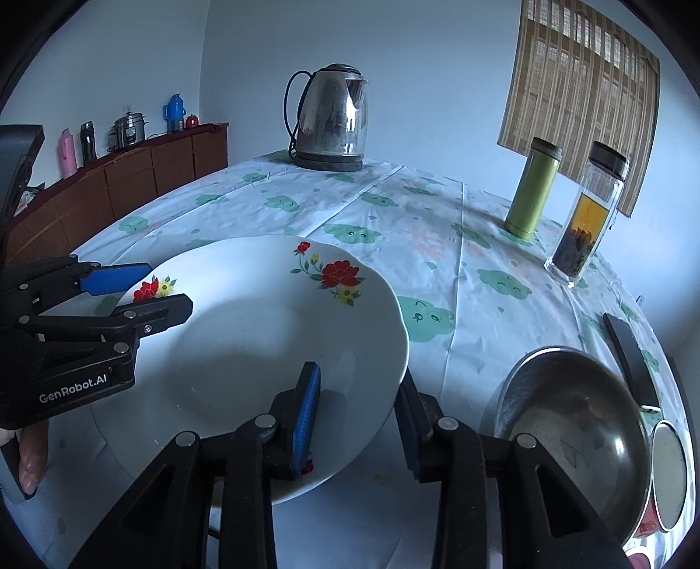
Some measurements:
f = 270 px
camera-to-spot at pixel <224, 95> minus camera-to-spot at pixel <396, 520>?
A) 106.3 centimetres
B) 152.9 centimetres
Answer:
B
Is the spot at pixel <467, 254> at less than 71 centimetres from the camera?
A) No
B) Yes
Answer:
B
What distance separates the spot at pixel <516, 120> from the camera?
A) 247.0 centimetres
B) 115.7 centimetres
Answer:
B
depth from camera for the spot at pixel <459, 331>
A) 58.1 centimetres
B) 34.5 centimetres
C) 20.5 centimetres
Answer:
C
